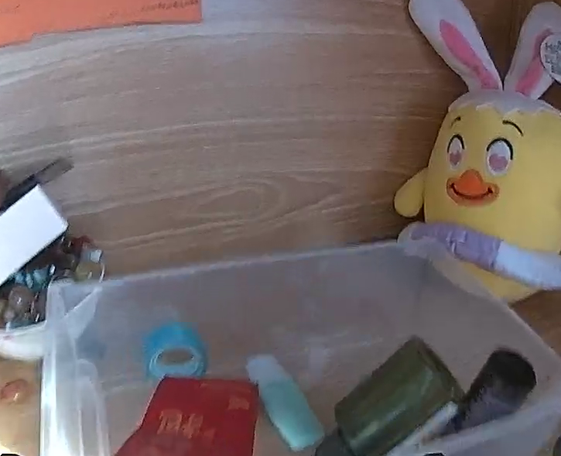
Is the point at (89, 434) more in the foreground than the point at (281, 2)? Yes
In this photo, does the point at (266, 327) lie less than 70 cm from the point the shot was taken from? Yes
At what distance from the camera does the point at (61, 318) appear? (in cm) No need to be exact. About 23 cm
Report the point-to-point distance between the point at (340, 250) and the point at (61, 318). (in cm) No need to be exact. About 17 cm
In this picture, how far from the camera is the point at (241, 41)? (in cm) No need to be exact. About 34 cm
Find the distance between the point at (89, 434) and the point at (525, 174). (in cm) No need to be exact. About 35 cm
